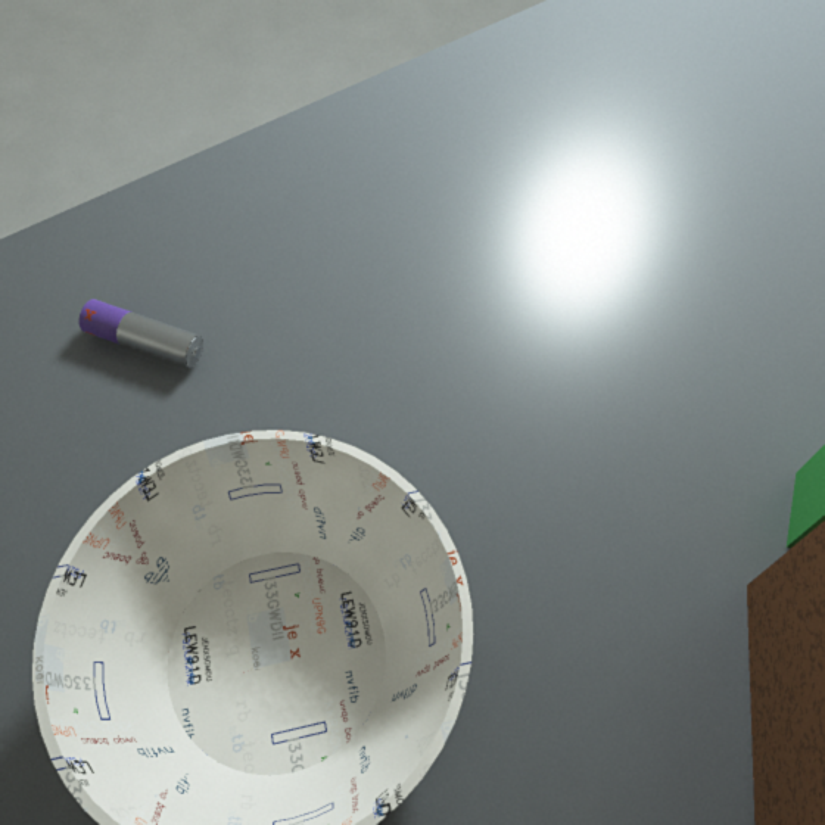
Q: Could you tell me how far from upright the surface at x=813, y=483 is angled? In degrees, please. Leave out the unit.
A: 0
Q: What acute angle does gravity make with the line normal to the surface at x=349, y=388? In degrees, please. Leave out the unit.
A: 0
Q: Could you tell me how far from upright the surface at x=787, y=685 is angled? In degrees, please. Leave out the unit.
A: 0
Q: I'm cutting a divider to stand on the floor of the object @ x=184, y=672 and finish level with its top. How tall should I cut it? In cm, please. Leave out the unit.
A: 4.5
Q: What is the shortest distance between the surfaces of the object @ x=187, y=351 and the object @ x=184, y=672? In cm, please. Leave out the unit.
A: 6.7
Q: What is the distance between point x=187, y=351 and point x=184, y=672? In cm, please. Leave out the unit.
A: 12.4
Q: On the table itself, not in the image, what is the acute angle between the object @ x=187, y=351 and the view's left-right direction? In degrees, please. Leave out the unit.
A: 21
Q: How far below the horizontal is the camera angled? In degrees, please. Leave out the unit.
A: 62
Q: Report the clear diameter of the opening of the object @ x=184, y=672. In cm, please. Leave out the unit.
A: 12.5
